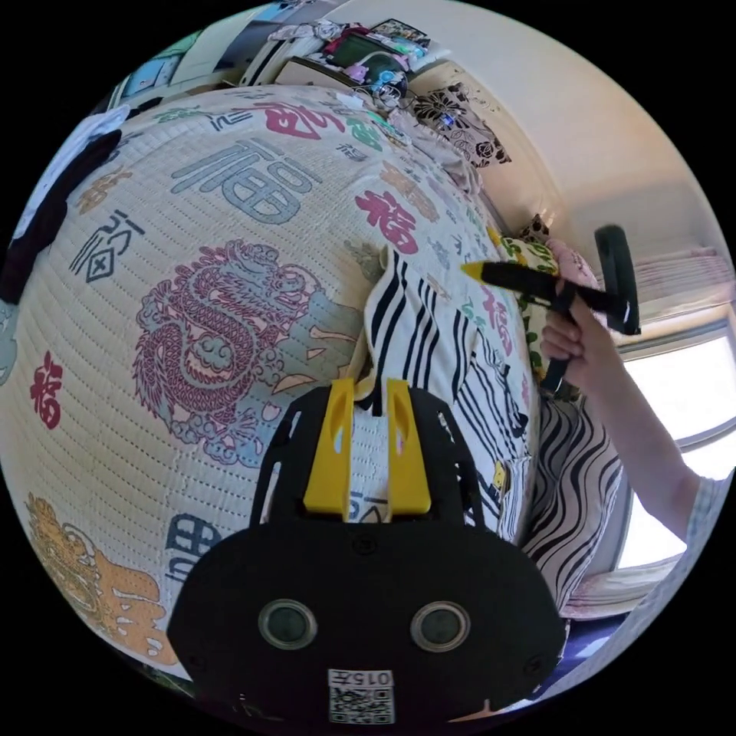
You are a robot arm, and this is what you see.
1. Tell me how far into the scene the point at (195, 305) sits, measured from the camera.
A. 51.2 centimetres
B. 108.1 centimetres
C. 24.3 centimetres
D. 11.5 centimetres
D
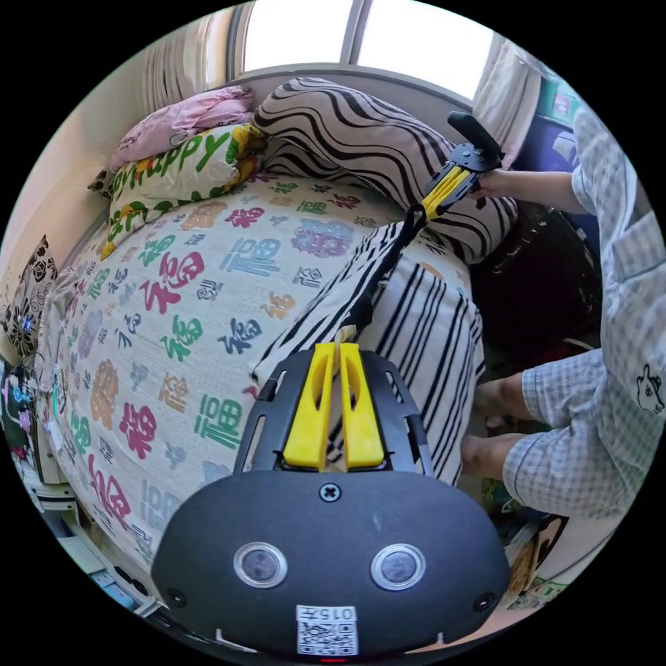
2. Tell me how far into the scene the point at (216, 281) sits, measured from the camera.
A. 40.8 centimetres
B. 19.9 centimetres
A
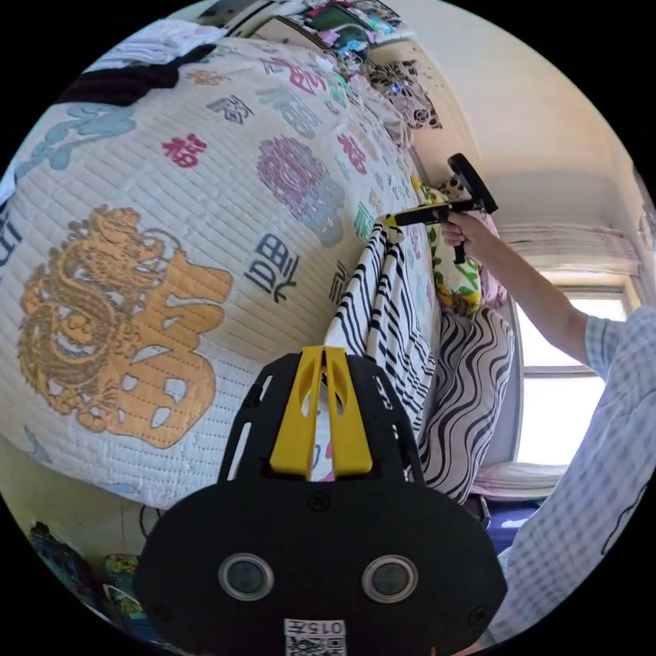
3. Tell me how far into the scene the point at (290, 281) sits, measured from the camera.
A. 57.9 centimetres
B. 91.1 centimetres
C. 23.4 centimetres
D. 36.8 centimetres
C
